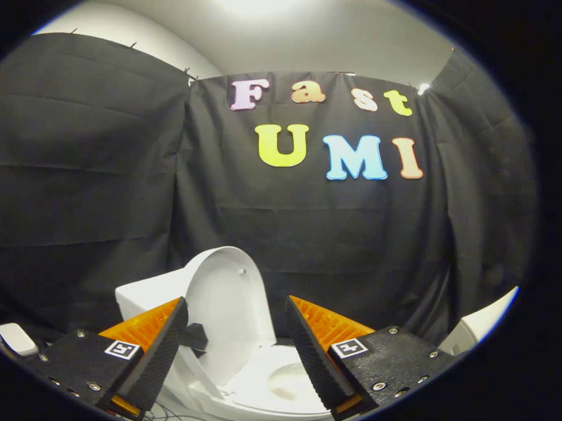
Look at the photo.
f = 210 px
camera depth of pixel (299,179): 1.120 meters.
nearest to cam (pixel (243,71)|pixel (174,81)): Pixel (174,81).
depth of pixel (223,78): 1.312 meters.
